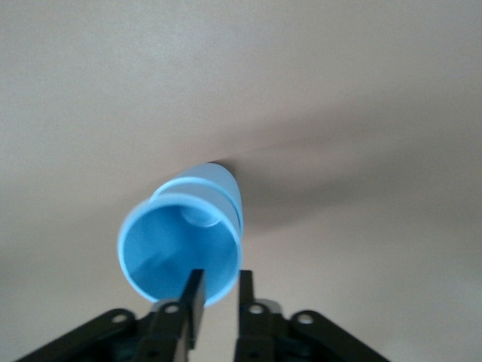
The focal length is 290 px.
(1) Sideways move to line up with the blue cup, please.
Solution: Left 4.5 cm
(2) Tell me the along-axis distance from the gripper's tips to the blue cup.
Solution: About 13.0 cm
